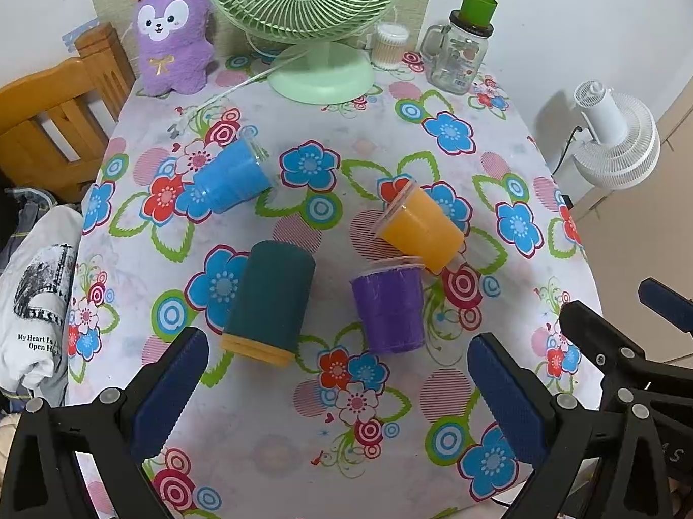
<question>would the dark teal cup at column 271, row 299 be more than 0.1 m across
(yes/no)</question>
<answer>no</answer>
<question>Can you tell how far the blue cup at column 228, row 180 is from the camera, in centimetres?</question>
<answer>30.5</answer>
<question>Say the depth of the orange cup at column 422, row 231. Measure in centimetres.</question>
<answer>29.3</answer>
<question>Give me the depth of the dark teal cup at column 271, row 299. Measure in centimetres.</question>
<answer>25.9</answer>
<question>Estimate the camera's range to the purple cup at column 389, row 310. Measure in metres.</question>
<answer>0.255</answer>
